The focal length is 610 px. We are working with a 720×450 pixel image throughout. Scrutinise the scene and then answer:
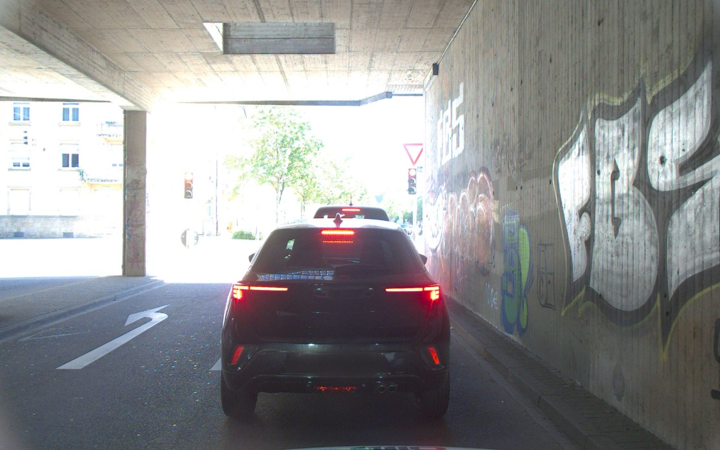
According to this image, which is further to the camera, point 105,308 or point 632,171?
point 105,308

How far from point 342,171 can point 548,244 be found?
70791 millimetres

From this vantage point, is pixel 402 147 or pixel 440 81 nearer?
pixel 440 81

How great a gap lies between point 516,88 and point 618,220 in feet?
10.5

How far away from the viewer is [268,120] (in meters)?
57.9

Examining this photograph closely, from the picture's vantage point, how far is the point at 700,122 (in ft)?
12.4

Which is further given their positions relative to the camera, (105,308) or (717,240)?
(105,308)

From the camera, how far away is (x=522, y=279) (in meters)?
7.39

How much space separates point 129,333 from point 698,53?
7.21 meters

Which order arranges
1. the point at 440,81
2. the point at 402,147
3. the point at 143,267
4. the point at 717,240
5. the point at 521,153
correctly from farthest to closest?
the point at 402,147 → the point at 143,267 → the point at 440,81 → the point at 521,153 → the point at 717,240

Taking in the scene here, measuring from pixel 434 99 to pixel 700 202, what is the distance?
36.0 ft

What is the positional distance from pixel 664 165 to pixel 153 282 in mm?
12276

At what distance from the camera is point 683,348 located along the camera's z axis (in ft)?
13.0

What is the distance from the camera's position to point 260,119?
54.9 m

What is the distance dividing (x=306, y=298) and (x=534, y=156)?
3.86 meters

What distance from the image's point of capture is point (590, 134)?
5.39 m

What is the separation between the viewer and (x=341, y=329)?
4.24 m

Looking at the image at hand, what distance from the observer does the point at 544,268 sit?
21.5 feet

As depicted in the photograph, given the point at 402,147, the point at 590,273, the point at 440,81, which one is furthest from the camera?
the point at 402,147

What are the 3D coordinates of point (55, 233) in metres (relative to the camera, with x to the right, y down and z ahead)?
(-24.02, 0.91, 46.81)

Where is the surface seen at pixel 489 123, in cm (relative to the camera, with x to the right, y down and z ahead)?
(185, -140, 908)

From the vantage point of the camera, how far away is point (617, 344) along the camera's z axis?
191 inches

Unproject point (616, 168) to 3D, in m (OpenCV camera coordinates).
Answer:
(2.03, -0.41, 4.92)
